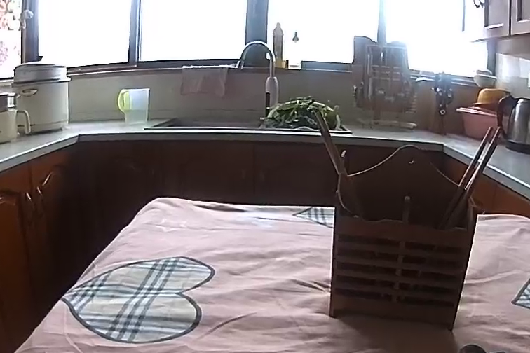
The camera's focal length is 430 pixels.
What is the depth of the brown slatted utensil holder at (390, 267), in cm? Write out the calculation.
Physical span ≈ 14.4 cm
Edge pixels: (334, 227), (472, 242)
Span in pixels = √((472 − 334)² + (242 − 227)²) = 139 px
Distance = focal length × physical span / span in pixels = 430 × 14.4 / 139 = 44.5 cm
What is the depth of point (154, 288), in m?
0.51
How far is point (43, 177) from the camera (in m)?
1.32
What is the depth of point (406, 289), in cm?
44.7
